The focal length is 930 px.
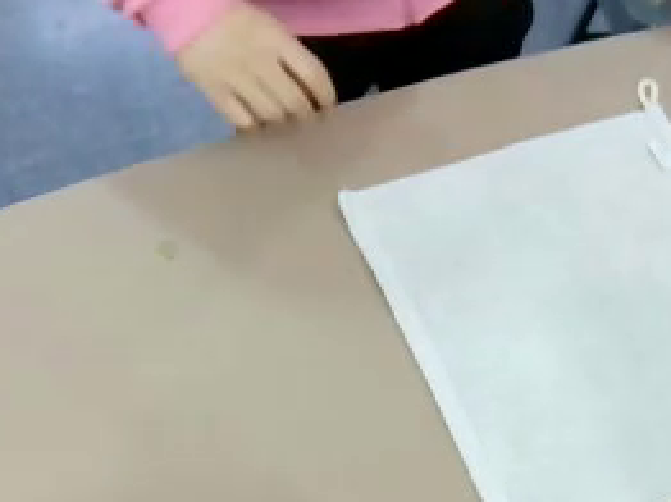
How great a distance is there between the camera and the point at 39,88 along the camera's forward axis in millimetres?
2097

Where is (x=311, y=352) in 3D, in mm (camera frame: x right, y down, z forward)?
(-19, 80, 739)

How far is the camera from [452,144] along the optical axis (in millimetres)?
862

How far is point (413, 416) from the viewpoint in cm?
71.0

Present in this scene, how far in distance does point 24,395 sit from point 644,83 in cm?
66.4

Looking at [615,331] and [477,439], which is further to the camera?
[615,331]

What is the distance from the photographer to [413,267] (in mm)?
785

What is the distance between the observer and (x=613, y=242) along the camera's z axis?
805 millimetres

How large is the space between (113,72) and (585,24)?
106.4 cm

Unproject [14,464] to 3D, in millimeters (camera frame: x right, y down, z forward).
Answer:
(-250, 162, 681)

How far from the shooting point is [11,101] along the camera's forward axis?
2072mm

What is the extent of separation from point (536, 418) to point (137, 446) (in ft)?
1.02

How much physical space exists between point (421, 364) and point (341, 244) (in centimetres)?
13.0

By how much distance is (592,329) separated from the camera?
0.76 m

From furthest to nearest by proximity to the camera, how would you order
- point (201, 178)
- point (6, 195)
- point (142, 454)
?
point (6, 195)
point (201, 178)
point (142, 454)

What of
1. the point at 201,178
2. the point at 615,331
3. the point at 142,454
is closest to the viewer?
the point at 142,454

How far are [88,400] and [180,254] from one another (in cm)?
15.1

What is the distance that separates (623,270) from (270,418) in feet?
1.09

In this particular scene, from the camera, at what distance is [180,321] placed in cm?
75.3

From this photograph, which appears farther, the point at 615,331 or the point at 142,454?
the point at 615,331

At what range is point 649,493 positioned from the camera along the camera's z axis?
2.220ft

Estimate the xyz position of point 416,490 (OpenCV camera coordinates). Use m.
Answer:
(0.061, 0.177, 0.677)

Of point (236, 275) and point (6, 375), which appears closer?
point (6, 375)
